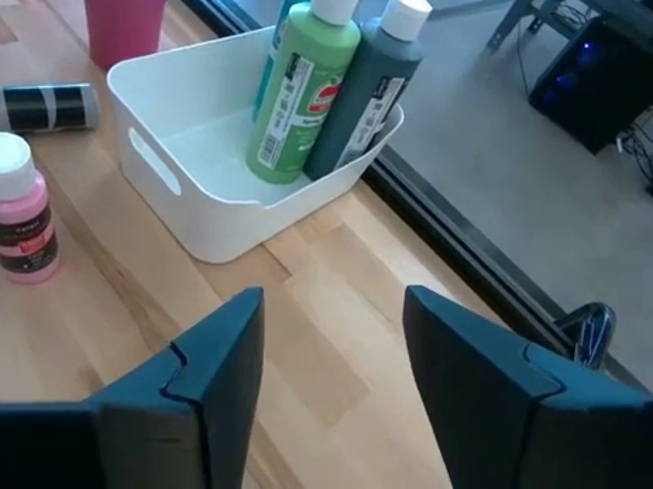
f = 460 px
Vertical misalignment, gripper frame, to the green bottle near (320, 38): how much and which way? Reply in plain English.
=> In the eye-in-hand camera, the up/down gap between the gripper's aim and the green bottle near (320, 38) is 2.7in up.
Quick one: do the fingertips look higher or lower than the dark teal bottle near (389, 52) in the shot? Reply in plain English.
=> The fingertips are lower in the shot.
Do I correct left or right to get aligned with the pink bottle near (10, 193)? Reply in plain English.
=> The pink bottle near (10, 193) lies to the gripper's left.
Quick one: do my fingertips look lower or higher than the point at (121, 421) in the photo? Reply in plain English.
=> The fingertips are higher in the photo.
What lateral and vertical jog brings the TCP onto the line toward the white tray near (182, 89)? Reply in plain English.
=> Depth aside, aligning with the white tray needs a move of 4.1in left and 1.3in up.
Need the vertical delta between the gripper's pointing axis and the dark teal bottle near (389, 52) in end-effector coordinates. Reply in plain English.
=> Viewed through the wrist-mounted camera, the dark teal bottle near (389, 52) is displaced vertically from the gripper's boresight by 2.4in up.
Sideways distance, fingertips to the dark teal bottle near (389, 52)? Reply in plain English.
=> To line the gripper up with the dark teal bottle near (389, 52), it needs to move 1.9in right.
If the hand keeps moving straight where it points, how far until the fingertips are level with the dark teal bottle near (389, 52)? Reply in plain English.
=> The remaining forward travel before the fingers are even with the dark teal bottle near (389, 52) is 9.0in.
